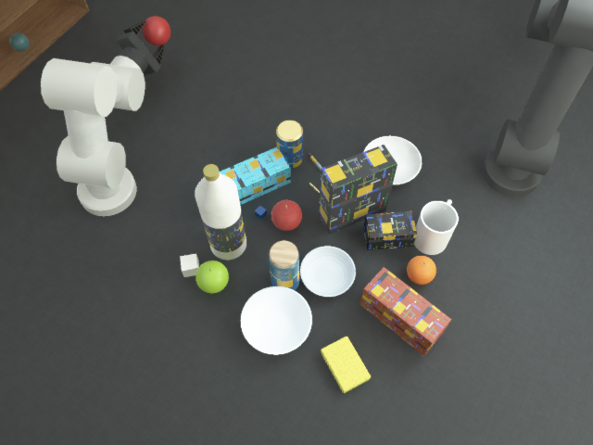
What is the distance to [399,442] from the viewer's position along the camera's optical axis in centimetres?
116.7

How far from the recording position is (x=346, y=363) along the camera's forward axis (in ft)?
4.007

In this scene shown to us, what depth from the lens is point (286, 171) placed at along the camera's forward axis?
1.427 metres

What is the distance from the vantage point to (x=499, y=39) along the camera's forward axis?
172.2 centimetres

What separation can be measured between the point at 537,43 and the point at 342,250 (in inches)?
36.70

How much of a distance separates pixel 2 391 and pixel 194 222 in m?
0.556

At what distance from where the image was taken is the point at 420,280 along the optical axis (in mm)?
1297

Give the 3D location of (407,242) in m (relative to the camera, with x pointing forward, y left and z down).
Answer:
(1.361, -0.262, 0.047)

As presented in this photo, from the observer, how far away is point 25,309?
4.311 ft

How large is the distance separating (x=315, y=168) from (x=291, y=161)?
7.1 centimetres

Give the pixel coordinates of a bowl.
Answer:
(276, 320)

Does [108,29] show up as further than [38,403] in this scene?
Yes

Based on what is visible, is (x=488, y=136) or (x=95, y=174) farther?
(x=488, y=136)

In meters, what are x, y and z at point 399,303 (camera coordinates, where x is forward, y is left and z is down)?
(1.216, -0.219, 0.172)

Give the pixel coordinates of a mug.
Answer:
[435, 221]

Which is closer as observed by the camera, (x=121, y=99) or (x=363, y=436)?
(x=363, y=436)

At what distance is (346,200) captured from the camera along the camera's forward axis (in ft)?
4.245

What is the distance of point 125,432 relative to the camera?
1.181 meters

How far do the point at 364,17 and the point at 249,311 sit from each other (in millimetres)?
1017
